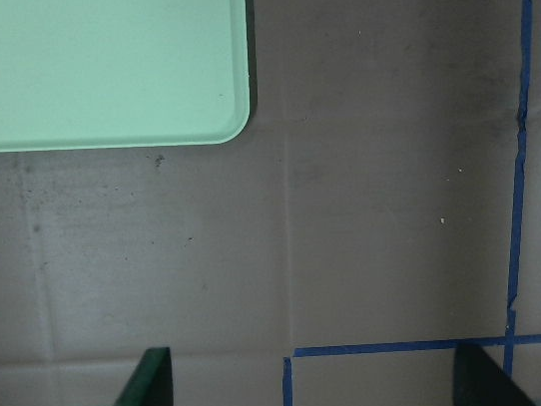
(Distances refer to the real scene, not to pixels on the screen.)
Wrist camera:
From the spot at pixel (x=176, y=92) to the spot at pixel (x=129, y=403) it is 35.8 cm.
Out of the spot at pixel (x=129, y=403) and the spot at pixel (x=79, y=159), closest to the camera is the spot at pixel (x=129, y=403).
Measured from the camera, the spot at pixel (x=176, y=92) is 43.4 cm away.
